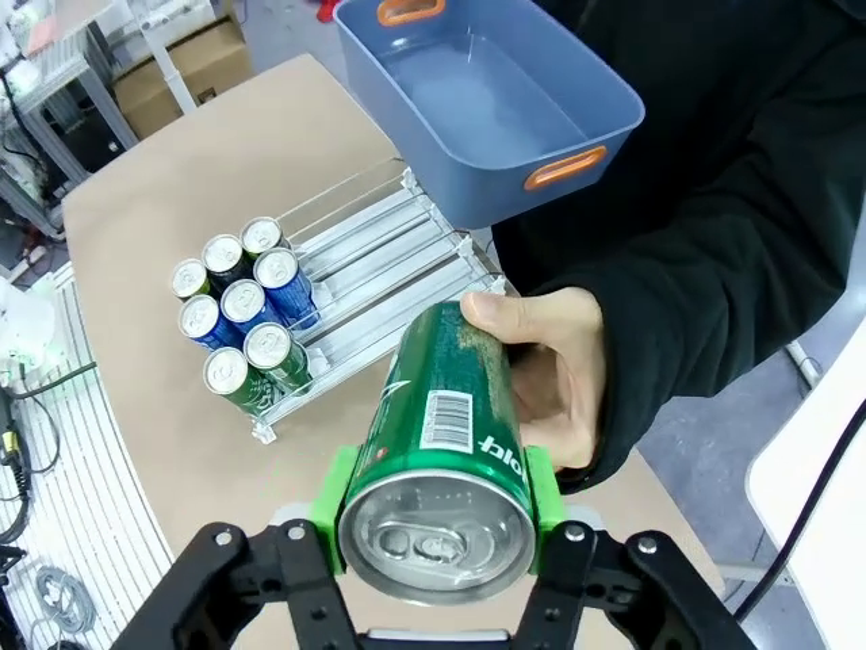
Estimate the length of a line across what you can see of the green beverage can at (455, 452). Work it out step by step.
Physical span ≈ 4.2 cm
Opposite edges: (355, 469), (519, 442)
Span in pixels = √((519 − 355)² + (469 − 442)²) = 166 px
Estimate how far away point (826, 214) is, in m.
0.308
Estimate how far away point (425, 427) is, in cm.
11.5
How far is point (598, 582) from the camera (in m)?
0.096
